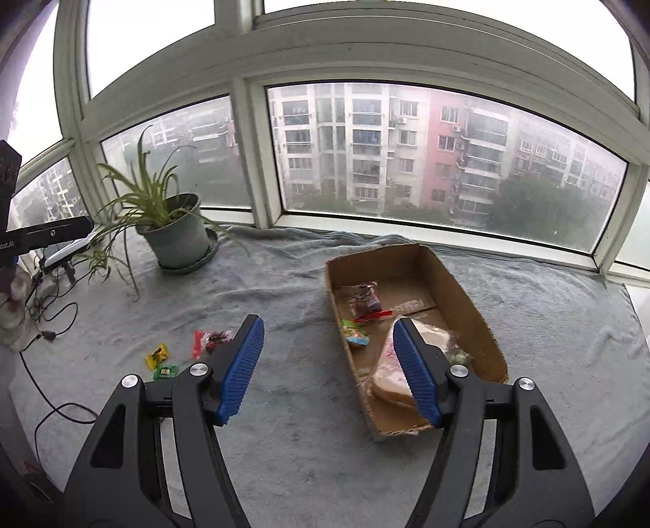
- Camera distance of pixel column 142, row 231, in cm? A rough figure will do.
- ~38 centimeters
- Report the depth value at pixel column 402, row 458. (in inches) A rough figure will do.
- ~8 inches
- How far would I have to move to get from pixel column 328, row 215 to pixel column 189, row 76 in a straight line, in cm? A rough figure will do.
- ~41 centimeters
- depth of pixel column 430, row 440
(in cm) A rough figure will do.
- ~21 centimeters
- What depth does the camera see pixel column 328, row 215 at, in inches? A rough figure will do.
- ~21 inches
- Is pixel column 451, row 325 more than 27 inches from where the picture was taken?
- No
